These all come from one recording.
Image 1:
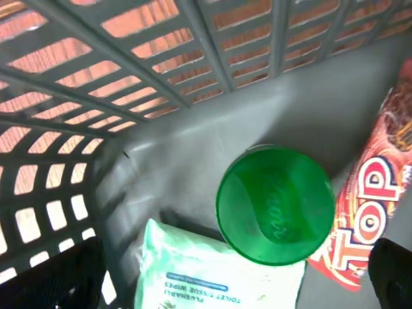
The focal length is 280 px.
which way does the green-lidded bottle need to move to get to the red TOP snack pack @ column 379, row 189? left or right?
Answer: right
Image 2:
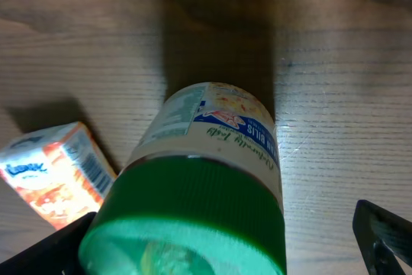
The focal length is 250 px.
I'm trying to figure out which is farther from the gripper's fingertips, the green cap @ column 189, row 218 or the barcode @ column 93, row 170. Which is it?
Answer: the barcode
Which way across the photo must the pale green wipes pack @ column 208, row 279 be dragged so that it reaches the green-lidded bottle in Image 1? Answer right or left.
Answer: right
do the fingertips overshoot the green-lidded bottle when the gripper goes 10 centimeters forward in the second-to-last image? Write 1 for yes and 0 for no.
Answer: 1
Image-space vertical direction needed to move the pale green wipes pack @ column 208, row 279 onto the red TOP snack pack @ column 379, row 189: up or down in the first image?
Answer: up
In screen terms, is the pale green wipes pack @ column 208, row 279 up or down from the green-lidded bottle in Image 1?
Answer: down
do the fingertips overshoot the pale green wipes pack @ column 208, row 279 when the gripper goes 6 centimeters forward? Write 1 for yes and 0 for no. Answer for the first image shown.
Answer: 0
